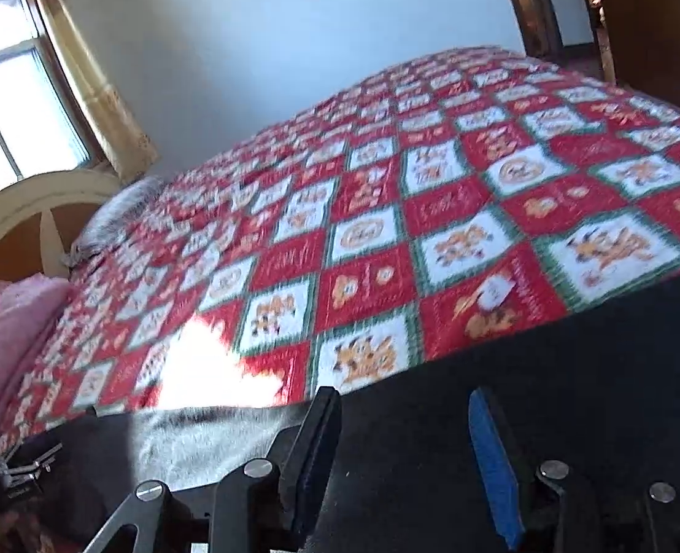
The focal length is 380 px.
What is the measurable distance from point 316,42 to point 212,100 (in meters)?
0.790

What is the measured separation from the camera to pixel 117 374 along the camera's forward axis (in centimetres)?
46.5

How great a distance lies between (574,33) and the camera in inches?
112.59

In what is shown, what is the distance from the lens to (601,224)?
0.741 ft

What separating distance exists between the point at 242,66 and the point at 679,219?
2.532 m

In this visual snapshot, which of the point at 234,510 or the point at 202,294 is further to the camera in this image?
the point at 202,294

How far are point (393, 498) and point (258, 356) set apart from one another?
8.65 inches

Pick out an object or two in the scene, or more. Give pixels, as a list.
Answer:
- pink pillow (6, 329)
- window (24, 102)

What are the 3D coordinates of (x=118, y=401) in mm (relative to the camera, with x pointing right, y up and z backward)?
(-295, -153, -411)

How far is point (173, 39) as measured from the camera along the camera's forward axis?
1.989 m

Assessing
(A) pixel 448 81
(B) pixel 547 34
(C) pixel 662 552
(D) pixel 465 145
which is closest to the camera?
(C) pixel 662 552

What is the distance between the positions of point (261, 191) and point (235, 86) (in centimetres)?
193.0

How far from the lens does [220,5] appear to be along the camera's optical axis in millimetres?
1879

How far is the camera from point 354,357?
27.1 cm

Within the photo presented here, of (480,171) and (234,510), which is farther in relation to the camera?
(480,171)

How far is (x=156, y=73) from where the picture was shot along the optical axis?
2121 mm

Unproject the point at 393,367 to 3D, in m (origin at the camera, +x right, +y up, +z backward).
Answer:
(0.034, -0.060, -0.243)

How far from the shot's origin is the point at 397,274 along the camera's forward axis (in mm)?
329
